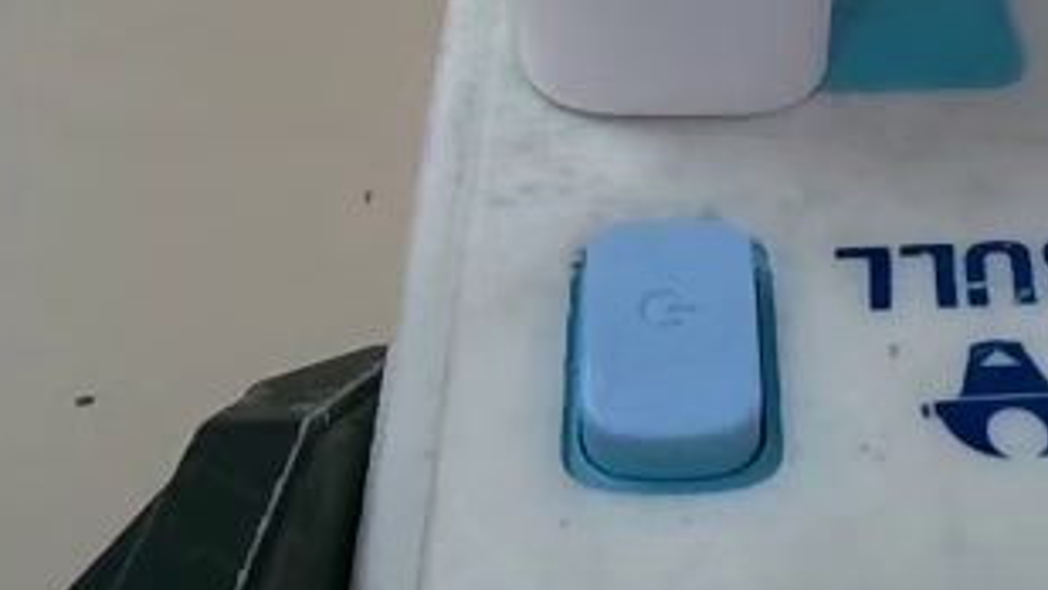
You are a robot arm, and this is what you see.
If you cropped inward from the left edge of this photo, which would be cut off first, the blue switch or the scuffed power strip?
=> The blue switch.
Were this image turned on its side clockwise, would the scuffed power strip be shown above or below the blue switch?
=> Below.
